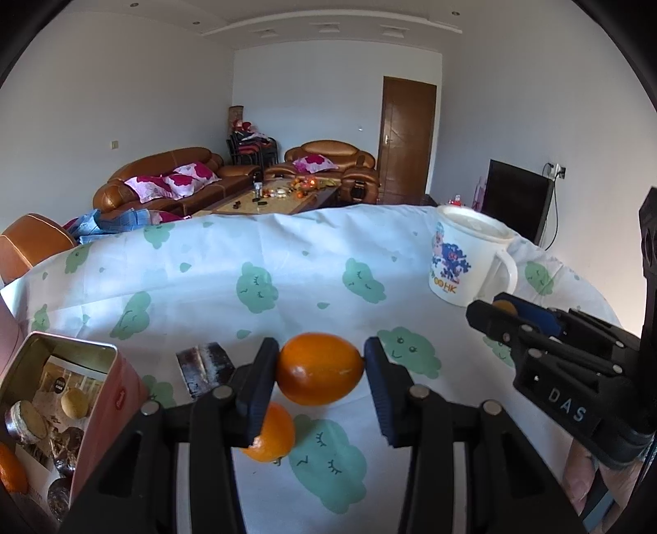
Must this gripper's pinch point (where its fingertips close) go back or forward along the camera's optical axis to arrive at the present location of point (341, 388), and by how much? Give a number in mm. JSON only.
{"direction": "back", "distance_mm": 29}

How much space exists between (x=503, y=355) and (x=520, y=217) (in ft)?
5.128

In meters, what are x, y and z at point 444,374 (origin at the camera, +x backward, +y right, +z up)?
(-0.183, 0.103, -0.079)

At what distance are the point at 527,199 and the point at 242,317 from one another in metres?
1.701

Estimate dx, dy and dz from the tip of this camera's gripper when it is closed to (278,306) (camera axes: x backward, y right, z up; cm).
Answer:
(-12.2, -4.3, 0.9)

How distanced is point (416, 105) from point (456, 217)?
4.256m

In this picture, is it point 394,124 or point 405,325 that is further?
point 394,124

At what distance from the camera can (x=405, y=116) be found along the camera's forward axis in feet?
10.803

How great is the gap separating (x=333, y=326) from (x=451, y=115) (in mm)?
3967

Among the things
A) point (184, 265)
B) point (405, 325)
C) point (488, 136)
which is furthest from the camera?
point (488, 136)

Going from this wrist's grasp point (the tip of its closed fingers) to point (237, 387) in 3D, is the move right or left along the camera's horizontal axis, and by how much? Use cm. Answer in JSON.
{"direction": "left", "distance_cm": 2.9}

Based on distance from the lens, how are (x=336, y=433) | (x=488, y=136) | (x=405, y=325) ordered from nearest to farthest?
(x=336, y=433)
(x=405, y=325)
(x=488, y=136)

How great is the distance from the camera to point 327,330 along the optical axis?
22.8 cm

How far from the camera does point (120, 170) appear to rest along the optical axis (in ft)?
5.818

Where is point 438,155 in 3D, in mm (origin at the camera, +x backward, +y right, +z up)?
(-3381, 1907, 2044)

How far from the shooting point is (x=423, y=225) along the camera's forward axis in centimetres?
34.8

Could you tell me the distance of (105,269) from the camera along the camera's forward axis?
22.3 cm

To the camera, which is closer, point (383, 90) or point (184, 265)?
point (184, 265)

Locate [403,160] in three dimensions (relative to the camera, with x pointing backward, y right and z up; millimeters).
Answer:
(-3701, 1376, 2021)

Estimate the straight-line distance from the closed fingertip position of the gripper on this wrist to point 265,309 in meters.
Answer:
0.130

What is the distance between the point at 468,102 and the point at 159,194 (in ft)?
11.983

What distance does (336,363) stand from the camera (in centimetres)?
10.3

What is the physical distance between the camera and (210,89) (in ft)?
9.170

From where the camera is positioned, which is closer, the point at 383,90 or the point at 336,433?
the point at 336,433

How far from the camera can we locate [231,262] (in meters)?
0.273

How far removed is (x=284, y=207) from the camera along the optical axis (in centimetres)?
158.1

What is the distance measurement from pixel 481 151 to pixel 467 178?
1.486 ft
